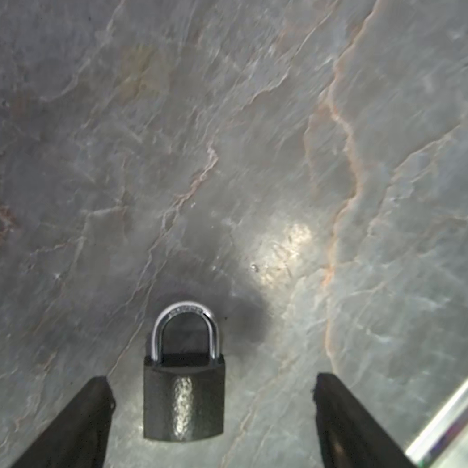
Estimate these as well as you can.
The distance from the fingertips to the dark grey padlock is 0.8 in.
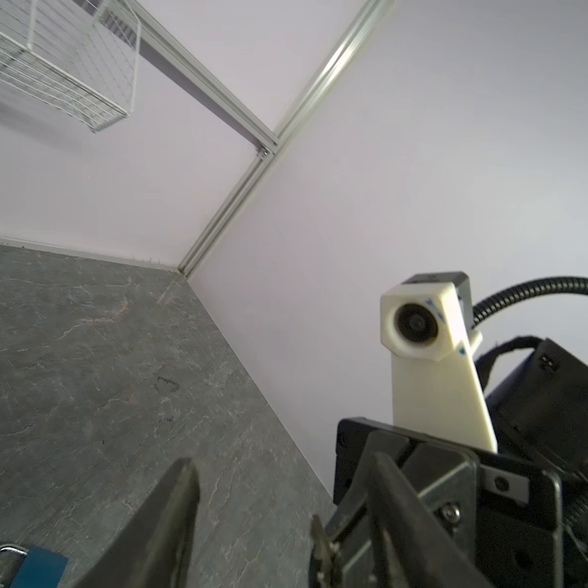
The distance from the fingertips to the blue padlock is 13.1 in.
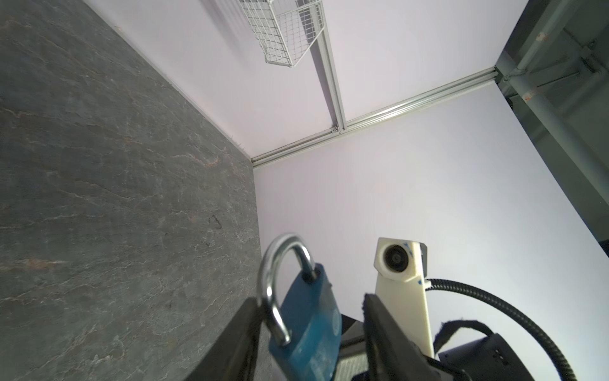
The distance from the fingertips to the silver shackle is 0.8 in.
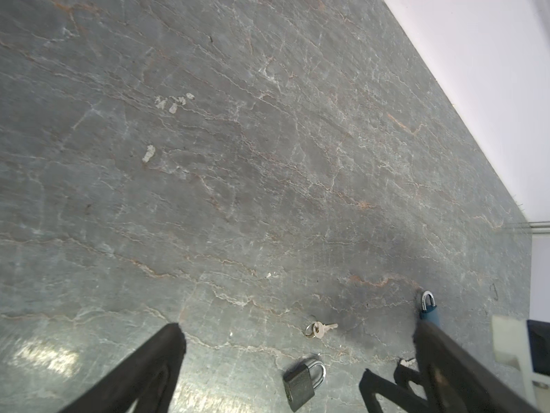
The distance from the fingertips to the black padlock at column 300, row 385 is 8.0 in.
